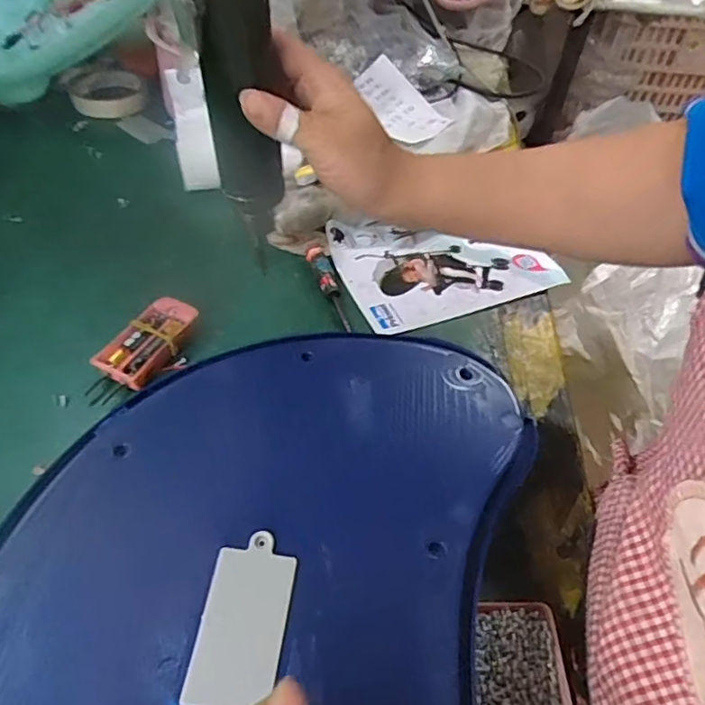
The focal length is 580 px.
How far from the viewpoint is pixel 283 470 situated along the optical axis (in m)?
0.28

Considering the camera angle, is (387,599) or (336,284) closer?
(387,599)

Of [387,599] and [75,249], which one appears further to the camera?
[75,249]

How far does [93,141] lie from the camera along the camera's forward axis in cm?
61.5

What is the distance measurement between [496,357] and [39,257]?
39.3 centimetres

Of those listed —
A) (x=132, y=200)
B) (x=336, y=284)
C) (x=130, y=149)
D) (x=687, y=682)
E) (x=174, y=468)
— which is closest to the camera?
(x=687, y=682)

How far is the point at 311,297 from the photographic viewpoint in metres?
0.47

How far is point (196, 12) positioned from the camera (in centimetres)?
28.5

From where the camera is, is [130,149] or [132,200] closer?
[132,200]

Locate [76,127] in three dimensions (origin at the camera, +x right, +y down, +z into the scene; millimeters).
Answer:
(-304, -248, 635)

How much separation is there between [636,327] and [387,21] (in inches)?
18.32

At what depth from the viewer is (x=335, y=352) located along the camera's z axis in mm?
331

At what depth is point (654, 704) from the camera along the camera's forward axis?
21.8 cm

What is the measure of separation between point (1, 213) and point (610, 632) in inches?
22.00

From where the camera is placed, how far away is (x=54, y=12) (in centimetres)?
67.7

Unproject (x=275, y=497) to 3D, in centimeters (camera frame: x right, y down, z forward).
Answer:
(-3.6, 6.7, 26.9)

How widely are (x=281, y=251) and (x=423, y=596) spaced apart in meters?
0.33

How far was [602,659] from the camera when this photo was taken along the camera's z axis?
9.40 inches

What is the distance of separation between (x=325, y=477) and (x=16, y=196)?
17.38 inches

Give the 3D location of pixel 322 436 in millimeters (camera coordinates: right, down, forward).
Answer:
(-15, 43, 295)

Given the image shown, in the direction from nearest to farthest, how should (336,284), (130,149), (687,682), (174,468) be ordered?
(687,682), (174,468), (336,284), (130,149)

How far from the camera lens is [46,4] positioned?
67.6cm

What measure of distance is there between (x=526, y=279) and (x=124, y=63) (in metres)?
0.58
